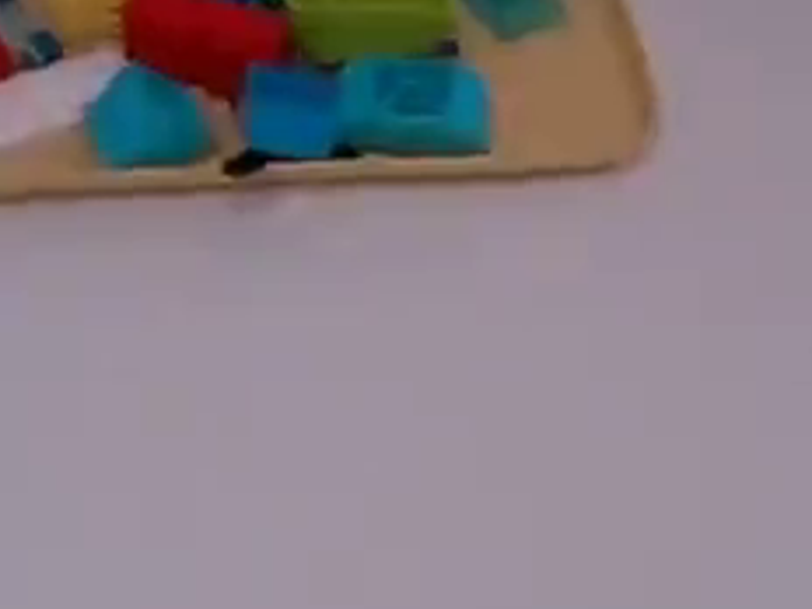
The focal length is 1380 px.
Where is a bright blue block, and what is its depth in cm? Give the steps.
Position in the image: (292, 124)
Opposite edges: (239, 112), (337, 112)
Span in the image = 337 - 239 = 98 px
Real span ≈ 3.6 cm
Distance from the camera = focal length × real span / span in the image = 1380 × 3.6 / 98 = 50.7 cm
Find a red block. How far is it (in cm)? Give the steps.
Position in the image: (197, 40)
Opposite edges: (124, 22), (276, 62)
Span in the image = √((276 - 124)² + (62 - 22)²) = 157 px
Real span ≈ 6.2 cm
Distance from the camera = focal length × real span / span in the image = 1380 × 6.2 / 157 = 54.5 cm
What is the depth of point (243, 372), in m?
0.467
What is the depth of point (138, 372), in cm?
46.5
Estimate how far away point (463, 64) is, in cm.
56.3
